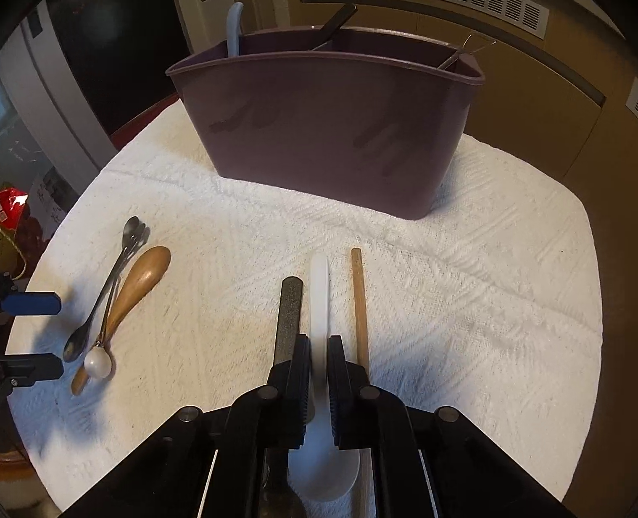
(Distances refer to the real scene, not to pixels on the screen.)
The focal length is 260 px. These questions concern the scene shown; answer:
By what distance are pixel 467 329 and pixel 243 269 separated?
141 millimetres

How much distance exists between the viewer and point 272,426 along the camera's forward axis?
0.209ft

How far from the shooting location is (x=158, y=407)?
11.6 cm

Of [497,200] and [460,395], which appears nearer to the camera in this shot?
[460,395]

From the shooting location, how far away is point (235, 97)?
0.13 metres

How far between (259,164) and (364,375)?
15.4cm

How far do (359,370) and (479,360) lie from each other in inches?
3.19

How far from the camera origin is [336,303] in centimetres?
14.3

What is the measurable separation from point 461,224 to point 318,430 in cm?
15.9

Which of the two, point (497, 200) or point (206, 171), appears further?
point (206, 171)

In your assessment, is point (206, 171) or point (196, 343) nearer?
point (196, 343)

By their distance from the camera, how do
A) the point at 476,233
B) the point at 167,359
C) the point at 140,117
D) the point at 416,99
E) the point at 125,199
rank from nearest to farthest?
the point at 416,99 → the point at 167,359 → the point at 476,233 → the point at 125,199 → the point at 140,117

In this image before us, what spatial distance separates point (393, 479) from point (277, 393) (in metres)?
0.05

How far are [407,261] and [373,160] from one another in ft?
0.21

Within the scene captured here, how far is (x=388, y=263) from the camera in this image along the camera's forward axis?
0.15 meters

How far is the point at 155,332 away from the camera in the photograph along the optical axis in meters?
0.14

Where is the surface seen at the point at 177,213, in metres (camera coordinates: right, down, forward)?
(-0.116, -0.039, 0.189)

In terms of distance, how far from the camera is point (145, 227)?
0.605 feet

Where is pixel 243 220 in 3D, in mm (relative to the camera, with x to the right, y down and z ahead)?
(-53, -28, 178)

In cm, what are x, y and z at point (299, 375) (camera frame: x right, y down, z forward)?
(-0.7, 4.1, 8.5)

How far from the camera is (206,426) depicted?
0.194 feet

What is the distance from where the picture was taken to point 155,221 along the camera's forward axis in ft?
0.62

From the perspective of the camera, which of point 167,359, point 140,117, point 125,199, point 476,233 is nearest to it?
point 167,359
